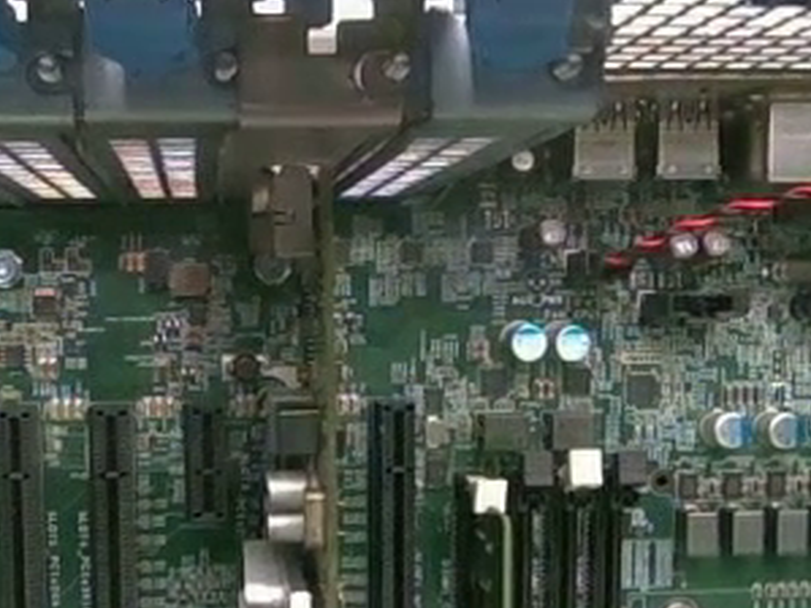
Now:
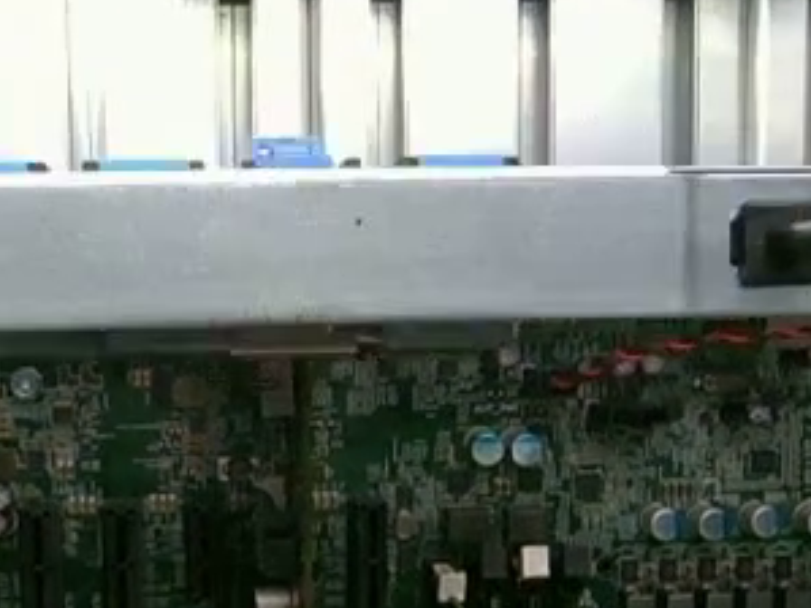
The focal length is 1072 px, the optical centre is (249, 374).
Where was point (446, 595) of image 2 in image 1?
[484, 506]
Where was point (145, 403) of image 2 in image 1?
[138, 290]
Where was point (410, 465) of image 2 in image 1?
[440, 364]
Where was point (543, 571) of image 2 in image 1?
[594, 479]
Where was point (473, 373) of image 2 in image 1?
[511, 258]
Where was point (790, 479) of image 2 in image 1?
out of view
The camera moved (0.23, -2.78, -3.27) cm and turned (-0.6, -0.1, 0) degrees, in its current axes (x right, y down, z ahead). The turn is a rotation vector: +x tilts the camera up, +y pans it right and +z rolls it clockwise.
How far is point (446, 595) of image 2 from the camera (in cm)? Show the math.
Same point in image 1: (484, 506)
Lens distortion: small
Corrected for the turn = (484, 506) rotated by (0.6, 0.1, 0) degrees = (486, 495)
Parallax in y = 495 - 595 = -100 px
Pixels from centre = 495 - 374 = 121 px
Depth = (focal length * move down - pixels from centre * move ahead) / parallax = (1072 * (-2.78) - 121 * (-3.27)) / (-100) = (-2980.16 - (-395.67)) / (-100) = -2584.49 / (-100) = 25.8 cm
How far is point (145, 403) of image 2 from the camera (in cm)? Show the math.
Same point in image 1: (138, 290)
Lens distortion: small
Corrected for the turn = (138, 290) rotated by (0.6, 0.1, 0) degrees = (140, 279)
Parallax in y = 279 - 403 = -124 px
Pixels from centre = 279 - 374 = -95 px
Depth = (focal length * move down - pixels from centre * move ahead) / parallax = (1072 * (-2.78) - (-95) * (-3.27)) / (-124) = (-2980.16 - 310.65) / (-124) = -3290.81 / (-124) = 26.5 cm
